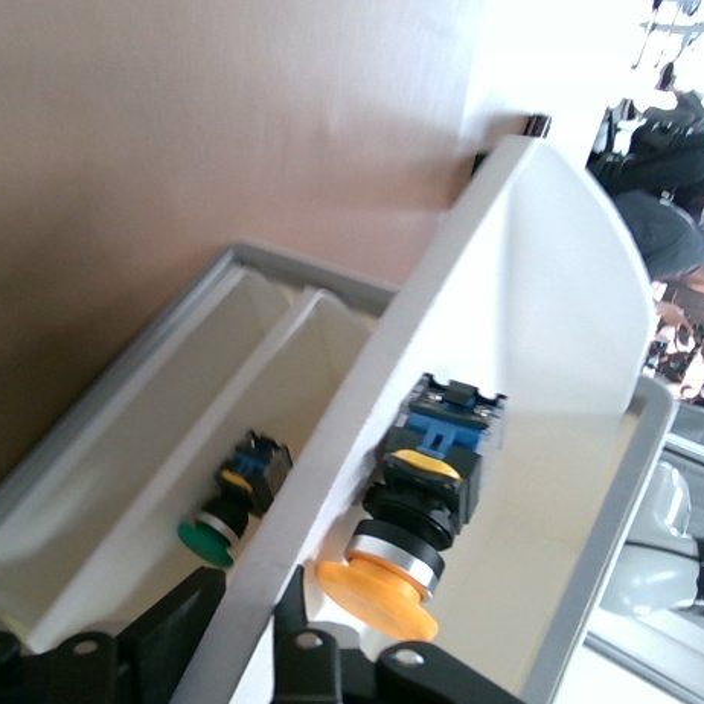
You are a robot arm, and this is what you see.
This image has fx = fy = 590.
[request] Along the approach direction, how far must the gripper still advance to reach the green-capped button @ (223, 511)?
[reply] ~191mm.
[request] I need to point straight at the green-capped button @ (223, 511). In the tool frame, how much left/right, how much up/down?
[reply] Left 25mm, then down 39mm.
